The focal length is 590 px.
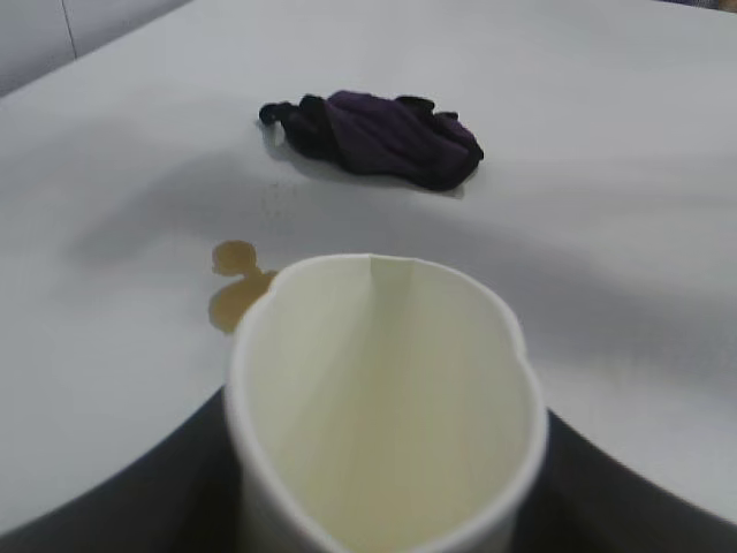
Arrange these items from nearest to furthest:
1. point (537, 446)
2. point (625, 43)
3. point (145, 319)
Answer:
point (537, 446)
point (145, 319)
point (625, 43)

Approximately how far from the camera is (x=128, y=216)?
0.876 feet

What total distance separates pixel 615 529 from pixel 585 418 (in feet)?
0.488

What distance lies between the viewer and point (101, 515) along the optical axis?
0.068 metres

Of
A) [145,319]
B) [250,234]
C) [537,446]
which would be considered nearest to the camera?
[537,446]

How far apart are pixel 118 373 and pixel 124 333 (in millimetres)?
18

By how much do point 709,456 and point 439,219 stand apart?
0.142 metres

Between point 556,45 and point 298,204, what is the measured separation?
0.272m

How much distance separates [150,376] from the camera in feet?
0.673

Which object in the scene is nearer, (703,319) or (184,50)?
(703,319)

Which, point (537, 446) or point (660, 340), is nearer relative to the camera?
point (537, 446)

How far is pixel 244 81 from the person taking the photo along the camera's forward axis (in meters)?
0.365

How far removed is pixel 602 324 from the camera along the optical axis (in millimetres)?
236

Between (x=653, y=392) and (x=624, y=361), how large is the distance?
1.5 centimetres

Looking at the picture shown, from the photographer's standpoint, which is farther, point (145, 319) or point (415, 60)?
point (415, 60)

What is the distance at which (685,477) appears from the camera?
19.0 centimetres

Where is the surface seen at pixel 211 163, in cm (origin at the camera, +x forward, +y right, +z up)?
(30.0, -8.3, 4.9)

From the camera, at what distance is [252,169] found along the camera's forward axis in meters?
0.298

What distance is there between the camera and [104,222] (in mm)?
263

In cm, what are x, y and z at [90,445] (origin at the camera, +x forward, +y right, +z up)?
(18.5, -8.8, -5.7)

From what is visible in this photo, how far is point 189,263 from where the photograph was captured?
247mm

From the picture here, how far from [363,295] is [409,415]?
0.100 feet

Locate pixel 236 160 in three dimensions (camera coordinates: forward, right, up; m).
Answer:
(0.303, -0.071, 0.051)
